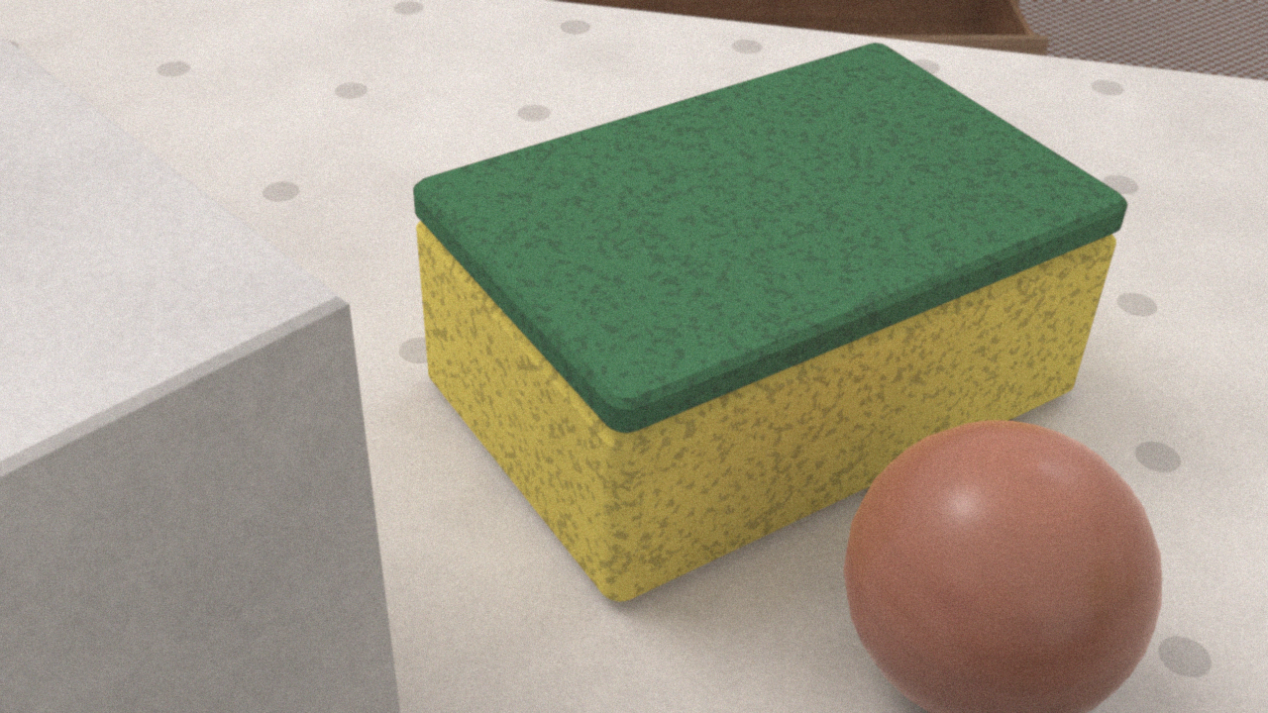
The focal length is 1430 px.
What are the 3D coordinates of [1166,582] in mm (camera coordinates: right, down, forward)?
(79, 34, 213)

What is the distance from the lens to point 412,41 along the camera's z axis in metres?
0.336

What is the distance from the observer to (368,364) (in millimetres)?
245

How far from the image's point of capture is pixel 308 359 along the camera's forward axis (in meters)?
0.132

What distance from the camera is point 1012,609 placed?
0.547ft

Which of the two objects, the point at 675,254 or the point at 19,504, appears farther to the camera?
the point at 675,254

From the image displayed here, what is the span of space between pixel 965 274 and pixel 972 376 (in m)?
0.023

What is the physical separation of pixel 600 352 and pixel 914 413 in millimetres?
57

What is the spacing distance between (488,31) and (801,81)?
0.119 metres

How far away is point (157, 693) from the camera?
0.139m

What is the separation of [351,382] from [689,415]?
0.063 meters

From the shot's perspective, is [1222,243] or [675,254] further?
[1222,243]

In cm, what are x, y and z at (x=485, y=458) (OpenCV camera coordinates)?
(-2.4, 1.6, 22.9)

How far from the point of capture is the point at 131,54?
327 millimetres

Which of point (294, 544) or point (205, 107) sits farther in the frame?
point (205, 107)

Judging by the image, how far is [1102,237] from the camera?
22.0 cm

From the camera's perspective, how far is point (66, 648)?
12.8 centimetres
